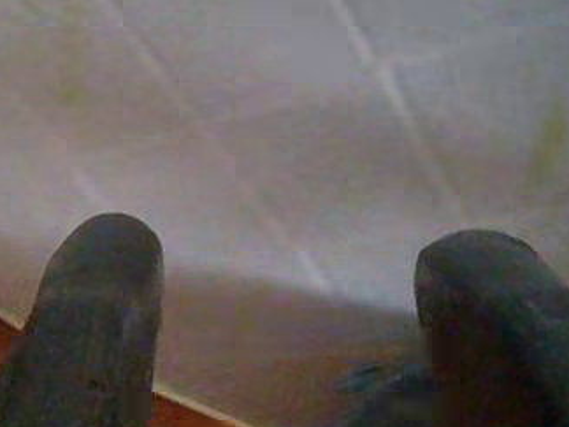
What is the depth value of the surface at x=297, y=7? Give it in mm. The range from the camera to the surface at x=297, y=7 is 330 millimetres.
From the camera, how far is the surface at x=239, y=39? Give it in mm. The surface at x=239, y=39 is at a depth of 352 millimetres.
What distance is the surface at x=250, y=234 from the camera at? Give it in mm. Relative to the camera, the surface at x=250, y=234 sits at a depth of 459 millimetres.
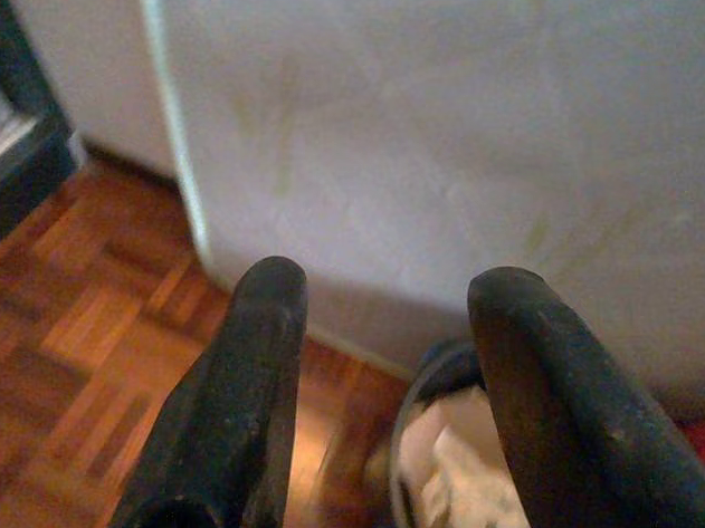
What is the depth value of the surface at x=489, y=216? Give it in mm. The range from the camera to the surface at x=489, y=216 is 389 millimetres.
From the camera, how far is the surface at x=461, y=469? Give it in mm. The surface at x=461, y=469 is at a depth of 555 millimetres.
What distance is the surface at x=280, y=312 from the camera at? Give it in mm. Relative to the camera, the surface at x=280, y=312 sits at a depth of 77 millimetres.
